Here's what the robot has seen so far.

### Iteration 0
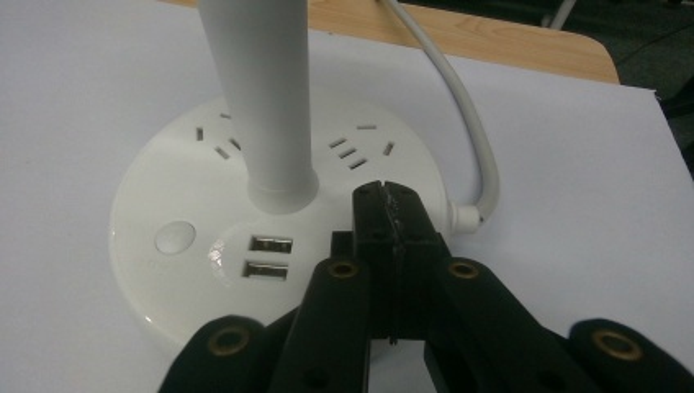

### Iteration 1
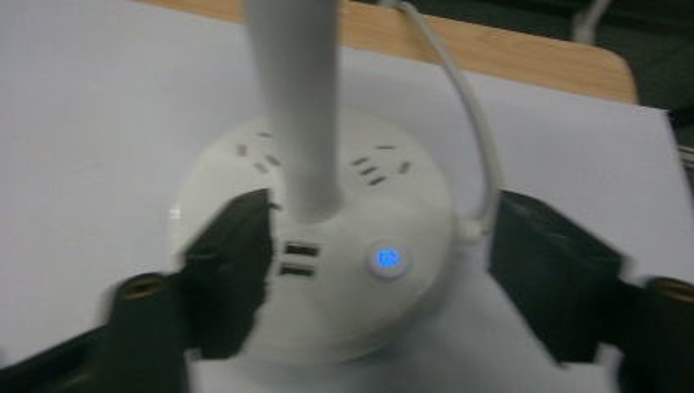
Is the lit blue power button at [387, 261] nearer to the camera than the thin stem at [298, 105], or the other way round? the thin stem
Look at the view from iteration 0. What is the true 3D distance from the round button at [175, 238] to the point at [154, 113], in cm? 10.4 centimetres
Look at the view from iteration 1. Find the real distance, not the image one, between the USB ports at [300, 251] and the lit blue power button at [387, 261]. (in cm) 3.3 centimetres
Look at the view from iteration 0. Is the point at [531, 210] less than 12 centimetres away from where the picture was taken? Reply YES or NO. NO
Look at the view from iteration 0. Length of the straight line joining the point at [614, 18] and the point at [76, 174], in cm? 223.5 centimetres
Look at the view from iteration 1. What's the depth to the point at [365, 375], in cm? 14.0 centimetres
